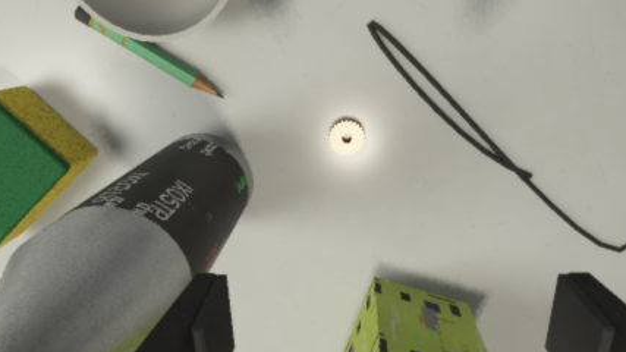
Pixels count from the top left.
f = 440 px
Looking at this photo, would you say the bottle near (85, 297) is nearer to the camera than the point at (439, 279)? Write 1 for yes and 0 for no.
1
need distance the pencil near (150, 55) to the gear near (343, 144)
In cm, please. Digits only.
12.5
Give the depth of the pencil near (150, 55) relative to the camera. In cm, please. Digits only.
26.4
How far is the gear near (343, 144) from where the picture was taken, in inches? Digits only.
10.8
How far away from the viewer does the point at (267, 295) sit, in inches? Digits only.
12.7
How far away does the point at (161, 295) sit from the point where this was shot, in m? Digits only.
0.160
